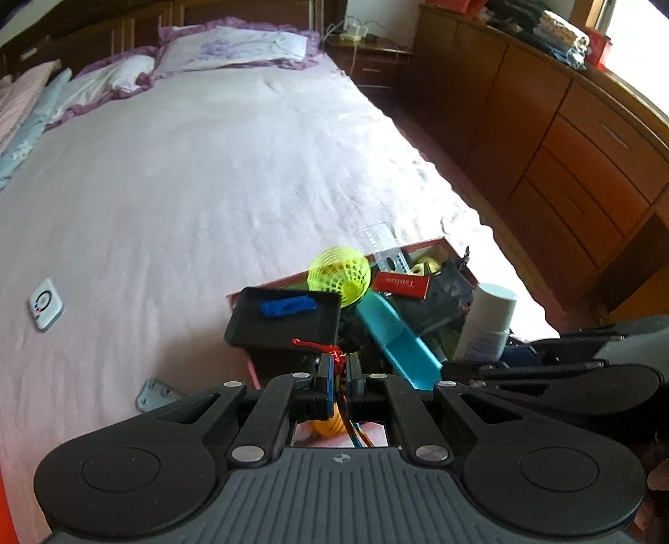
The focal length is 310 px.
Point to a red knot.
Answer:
(318, 345)

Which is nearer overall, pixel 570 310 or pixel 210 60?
pixel 210 60

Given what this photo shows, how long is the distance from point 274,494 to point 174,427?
0.033m

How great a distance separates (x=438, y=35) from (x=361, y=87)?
581mm

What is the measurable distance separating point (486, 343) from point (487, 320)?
0.014 m

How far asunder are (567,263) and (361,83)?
1279 millimetres

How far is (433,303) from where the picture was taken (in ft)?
0.944

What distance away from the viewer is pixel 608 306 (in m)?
1.060

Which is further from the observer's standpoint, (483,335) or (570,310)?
(570,310)

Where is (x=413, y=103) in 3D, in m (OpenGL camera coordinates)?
(0.449, 1.143, -1.673)

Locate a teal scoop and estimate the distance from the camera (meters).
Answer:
(397, 341), 0.284 meters

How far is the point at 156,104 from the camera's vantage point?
2.456 ft

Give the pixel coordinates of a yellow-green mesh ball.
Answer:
(340, 274)

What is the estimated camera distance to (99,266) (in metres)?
0.394

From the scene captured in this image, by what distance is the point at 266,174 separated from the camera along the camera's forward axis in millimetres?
566

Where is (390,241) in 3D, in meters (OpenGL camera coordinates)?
(0.078, 0.073, -0.496)

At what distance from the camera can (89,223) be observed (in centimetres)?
44.1

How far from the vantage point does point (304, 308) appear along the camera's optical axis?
27.8cm

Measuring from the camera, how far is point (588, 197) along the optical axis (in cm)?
83.9

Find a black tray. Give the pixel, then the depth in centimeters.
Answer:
(284, 318), 27.3 centimeters
